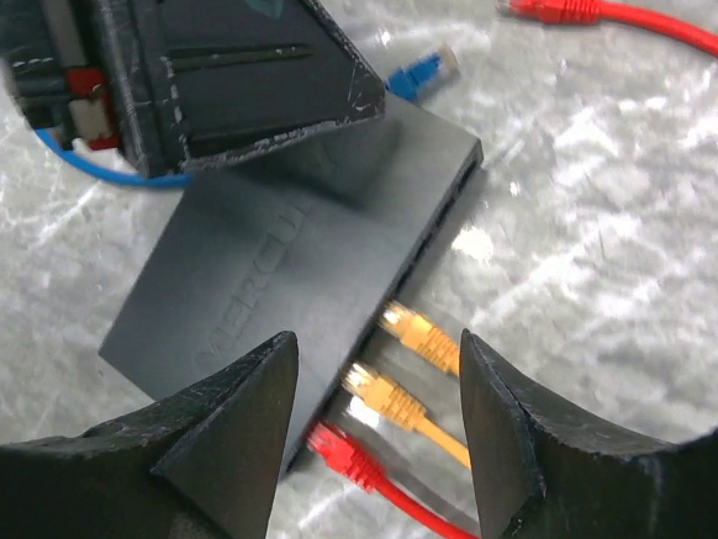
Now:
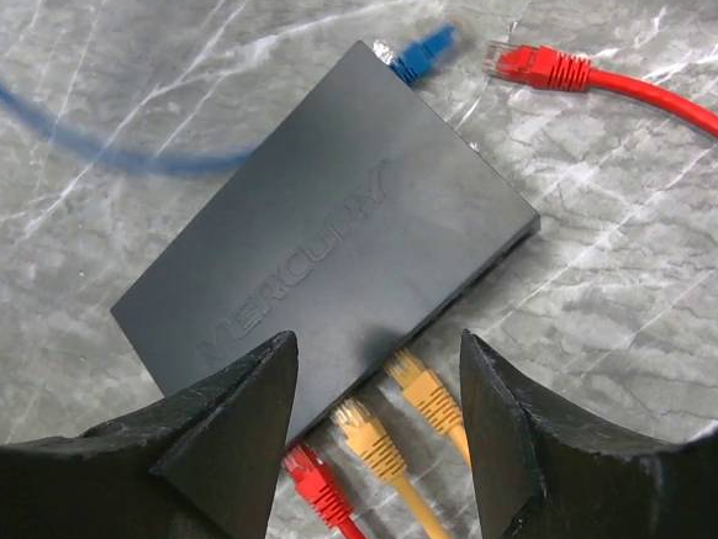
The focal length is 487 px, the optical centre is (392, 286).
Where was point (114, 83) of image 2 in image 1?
hidden
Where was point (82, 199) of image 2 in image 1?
[101, 208]
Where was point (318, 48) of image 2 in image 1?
hidden
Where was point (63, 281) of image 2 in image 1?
[79, 293]
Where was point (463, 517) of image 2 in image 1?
hidden
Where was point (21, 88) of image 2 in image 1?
hidden
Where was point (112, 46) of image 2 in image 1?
hidden
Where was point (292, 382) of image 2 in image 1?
on the gripper
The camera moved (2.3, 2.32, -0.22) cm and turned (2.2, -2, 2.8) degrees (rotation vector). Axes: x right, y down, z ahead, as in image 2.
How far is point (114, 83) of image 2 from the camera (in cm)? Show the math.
Match in image 1: hidden, so can't triangulate
Estimated depth ≈ 26.3 cm
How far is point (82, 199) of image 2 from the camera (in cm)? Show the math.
Match in image 1: (101, 208)
Lens distortion: small
With the camera's turn undone = (101, 208) rotated by (-2.2, 2, -2.8) degrees = (122, 242)
Parallax in y = 242 − 199 = 43 px
Pixels from centre = 242 − 286 = -44 px
Depth = (focal length × move down − pixels from centre × move ahead) ÷ parallax = (487 × 2.32 − (-44) × (-0.22)) ÷ 43 = (1129.84 − 9.68) ÷ 43 = 1120.16 ÷ 43 = 26.1 cm
